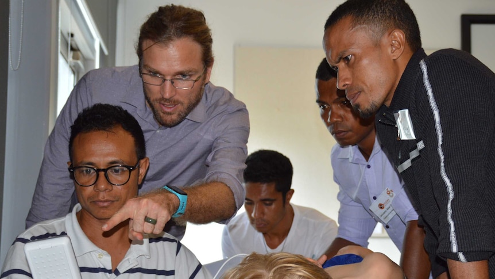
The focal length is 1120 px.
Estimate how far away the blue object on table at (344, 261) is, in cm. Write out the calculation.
Opposite edges: (322, 264), (363, 258)
Actual size: about 7.8 cm
Size in pixels = sqrt((363 - 322)^2 + (264 - 258)^2) = 41 px
Depth = focal length * actual size / size in pixels = 1120 * 7.8 / 41 = 213.1 cm
